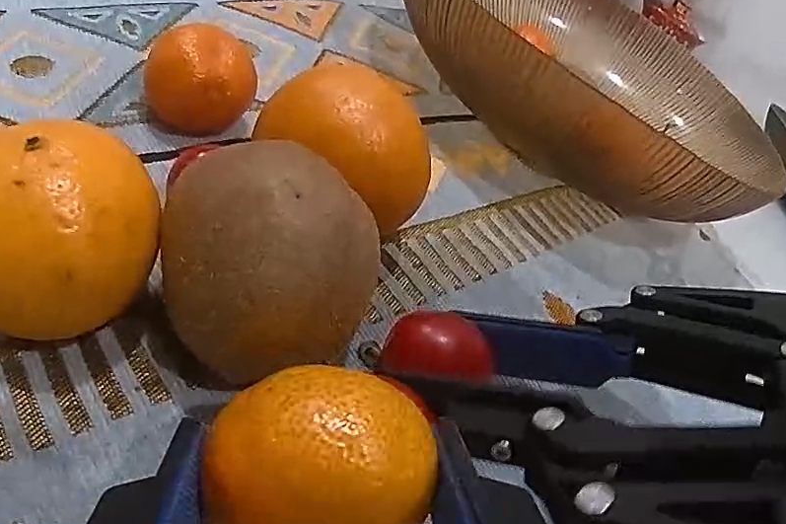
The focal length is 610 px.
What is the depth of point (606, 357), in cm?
15.8
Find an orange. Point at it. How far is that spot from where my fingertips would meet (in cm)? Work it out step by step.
Where the fingertips would meet: pixel (314, 442), depth ~ 13.1 cm
Orange: pixel (316, 459), depth ~ 9.7 cm
Forward = object depth - fingertip depth = 9.7 - 13.1 = -3.4 cm
Right of the fingertips ~ 0.0 cm
Down from the fingertips ~ -0.6 cm
Straight-line distance = sqrt(forward**2 + right**2 + down**2) = sqrt((-3.4)**2 + 0.0**2 + (-0.6)**2) = 3.5 cm
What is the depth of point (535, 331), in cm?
16.7
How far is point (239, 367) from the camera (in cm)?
13.7
